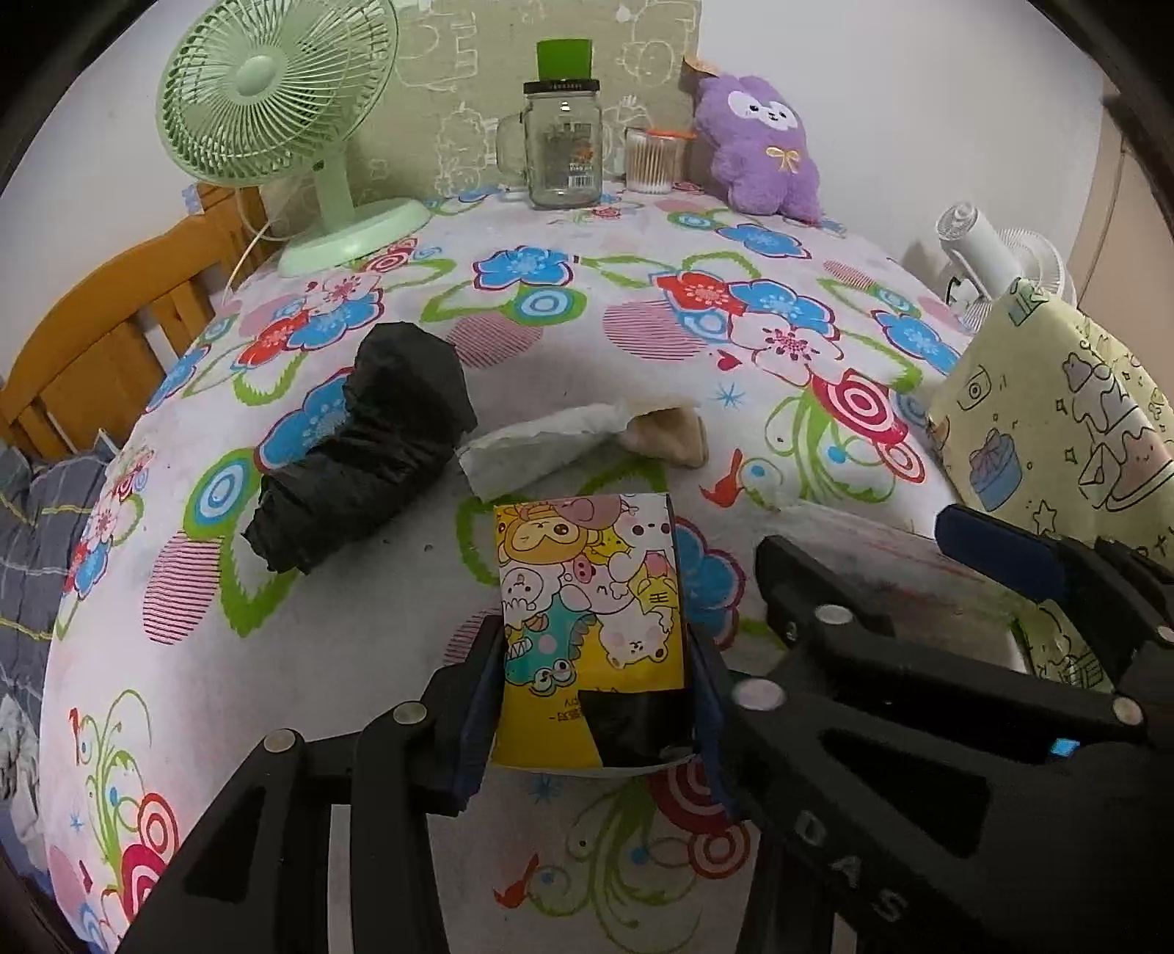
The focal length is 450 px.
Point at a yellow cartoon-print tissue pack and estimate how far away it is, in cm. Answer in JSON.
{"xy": [587, 609], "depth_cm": 10.4}
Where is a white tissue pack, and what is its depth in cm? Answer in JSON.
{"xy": [543, 448], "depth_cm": 14.5}
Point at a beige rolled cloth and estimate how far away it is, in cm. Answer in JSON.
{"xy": [672, 436], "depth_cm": 15.6}
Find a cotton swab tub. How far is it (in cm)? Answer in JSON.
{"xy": [650, 158], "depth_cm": 37.9}
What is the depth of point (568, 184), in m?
0.34
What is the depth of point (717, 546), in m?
0.14
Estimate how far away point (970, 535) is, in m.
0.11
